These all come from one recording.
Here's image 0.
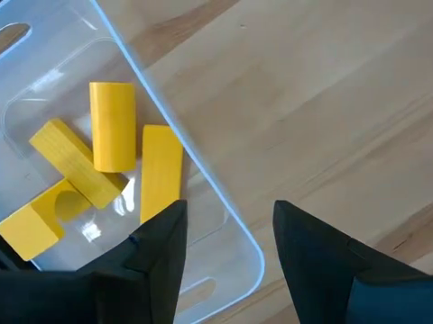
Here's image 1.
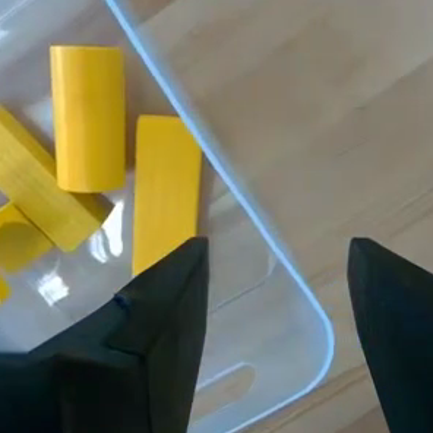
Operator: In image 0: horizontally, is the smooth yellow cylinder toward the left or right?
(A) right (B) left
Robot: (B)
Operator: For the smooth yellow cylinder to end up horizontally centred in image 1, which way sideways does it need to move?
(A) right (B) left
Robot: (A)
